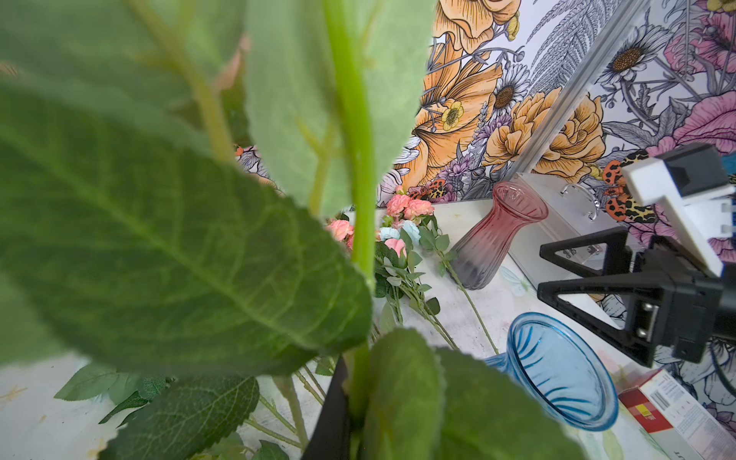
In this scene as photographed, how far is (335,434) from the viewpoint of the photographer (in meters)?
0.060

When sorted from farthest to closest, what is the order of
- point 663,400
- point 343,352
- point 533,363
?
1. point 663,400
2. point 533,363
3. point 343,352

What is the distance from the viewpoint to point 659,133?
56.1 cm

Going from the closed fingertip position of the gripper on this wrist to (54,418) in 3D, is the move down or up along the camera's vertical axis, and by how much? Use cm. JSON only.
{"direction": "down", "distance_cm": 16.8}

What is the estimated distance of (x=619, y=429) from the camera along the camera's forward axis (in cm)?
43.8

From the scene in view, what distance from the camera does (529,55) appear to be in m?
0.585

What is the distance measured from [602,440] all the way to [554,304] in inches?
15.51

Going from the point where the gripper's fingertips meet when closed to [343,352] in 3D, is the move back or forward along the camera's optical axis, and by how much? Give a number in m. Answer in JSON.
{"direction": "back", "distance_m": 0.023}

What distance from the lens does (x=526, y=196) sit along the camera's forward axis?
0.488 m

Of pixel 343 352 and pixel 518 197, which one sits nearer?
pixel 343 352

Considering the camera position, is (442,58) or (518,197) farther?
(442,58)

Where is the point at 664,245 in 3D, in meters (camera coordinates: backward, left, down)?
(-0.231, -0.273, 0.019)

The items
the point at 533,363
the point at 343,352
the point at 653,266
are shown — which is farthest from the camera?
the point at 533,363

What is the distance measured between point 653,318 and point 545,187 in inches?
21.65

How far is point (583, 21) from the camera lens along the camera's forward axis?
1.883ft

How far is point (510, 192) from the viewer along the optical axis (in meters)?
0.487

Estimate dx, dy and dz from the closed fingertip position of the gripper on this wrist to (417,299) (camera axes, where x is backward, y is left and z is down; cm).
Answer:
(-37.7, -10.4, 8.1)

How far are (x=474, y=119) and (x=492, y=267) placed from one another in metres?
0.352

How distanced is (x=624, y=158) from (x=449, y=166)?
1.304 feet

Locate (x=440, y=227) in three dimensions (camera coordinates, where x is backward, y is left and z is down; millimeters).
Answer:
(-723, -224, 11)

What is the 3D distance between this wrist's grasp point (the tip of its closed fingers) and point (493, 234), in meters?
0.478

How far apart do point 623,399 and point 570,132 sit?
599 mm

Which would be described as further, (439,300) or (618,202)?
(618,202)

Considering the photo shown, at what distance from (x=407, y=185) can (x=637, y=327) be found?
56.1 cm

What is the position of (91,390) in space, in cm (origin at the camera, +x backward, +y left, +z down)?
(-29.2, 30.5, 17.9)

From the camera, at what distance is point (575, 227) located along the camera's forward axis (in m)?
0.550

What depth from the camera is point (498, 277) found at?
631 millimetres
